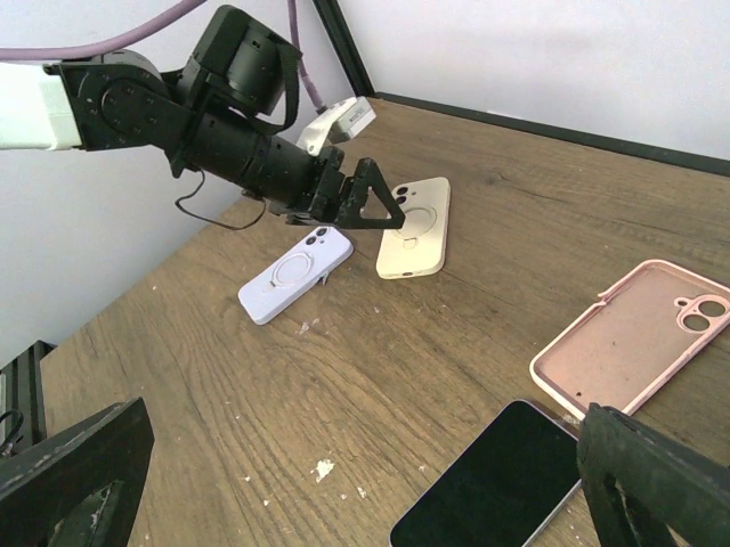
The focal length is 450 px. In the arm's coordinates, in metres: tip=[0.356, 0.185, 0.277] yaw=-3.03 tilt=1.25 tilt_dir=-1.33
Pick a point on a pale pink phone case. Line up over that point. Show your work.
Pale pink phone case: at (630, 342)
Where the gripper would land: below the image
Error right in the image ~ 0.121 m
Error up in the image ~ 0.164 m
Image right, in the arm's axes = (cos(yaw), sin(yaw)) = (cos(-3.03), sin(-3.03)) = (-0.994, -0.111)
Image up, in the arm's axes = (-sin(yaw), cos(yaw)) = (0.111, -0.994)
Move = error right * image right + error up * image up = 0.121 * (-0.994, -0.111) + 0.164 * (0.111, -0.994) = (-0.102, -0.176) m
New position = tip + move = (0.356, 0.185) + (-0.102, -0.176) = (0.254, 0.009) m
Length of the move = sqrt((-0.102)**2 + (-0.176)**2) = 0.203 m
Lined up before the move (within 0.02 m)? 0.203 >= 0.02, so no
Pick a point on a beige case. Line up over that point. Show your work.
Beige case: at (412, 250)
Where the gripper would land: below the image
Error right in the image ~ -0.041 m
Error up in the image ~ 0.327 m
Image right, in the arm's axes = (cos(yaw), sin(yaw)) = (cos(-3.03), sin(-3.03)) = (-0.994, -0.111)
Image up, in the arm's axes = (-sin(yaw), cos(yaw)) = (0.111, -0.994)
Move = error right * image right + error up * image up = -0.041 * (-0.994, -0.111) + 0.327 * (0.111, -0.994) = (0.077, -0.320) m
New position = tip + move = (0.356, 0.185) + (0.077, -0.320) = (0.433, -0.135) m
Length of the move = sqrt(0.077**2 + (-0.320)**2) = 0.329 m
Lined up before the move (within 0.02 m)? 0.329 >= 0.02, so no
